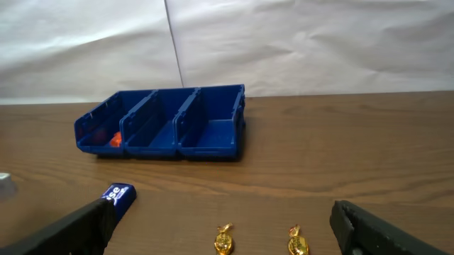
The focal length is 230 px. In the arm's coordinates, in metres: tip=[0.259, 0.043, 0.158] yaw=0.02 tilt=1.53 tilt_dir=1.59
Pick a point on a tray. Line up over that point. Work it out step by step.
Tray: at (164, 123)
Spot straight below the gripper: below the image
Error right in the image ≈ -0.166 m
Error up in the image ≈ 0.385 m
Image right, in the arm's axes = (cos(yaw), sin(yaw)) = (cos(0.02), sin(0.02)) = (1.000, 0.020)
Image up, in the arm's axes = (-sin(yaw), cos(yaw)) = (-0.020, 1.000)
Move = error right × image right + error up × image up = -0.166 × (1.000, 0.020) + 0.385 × (-0.020, 1.000) = (-0.174, 0.382) m
Goal = tip + move = (0.259, 0.043) + (-0.174, 0.382) = (0.085, 0.425) m
Distance to move = √((-0.174)² + 0.382²) = 0.420 m
Already lined up (within 0.02 m)? 0.420 ≥ 0.02, so no
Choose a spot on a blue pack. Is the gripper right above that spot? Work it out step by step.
Blue pack: at (119, 197)
Spot straight below the gripper: below the image
Error right in the image ≈ -0.169 m
Error up in the image ≈ 0.154 m
Image right, in the arm's axes = (cos(yaw), sin(yaw)) = (cos(0.02), sin(0.02)) = (1.000, 0.020)
Image up, in the arm's axes = (-sin(yaw), cos(yaw)) = (-0.020, 1.000)
Move = error right × image right + error up × image up = -0.169 × (1.000, 0.020) + 0.154 × (-0.020, 1.000) = (-0.172, 0.151) m
Goal = tip + move = (0.259, 0.043) + (-0.172, 0.151) = (0.087, 0.194) m
Distance to move = √((-0.172)² + 0.151²) = 0.229 m
Lined up (within 0.02 m)? 0.229 ≥ 0.02, so no
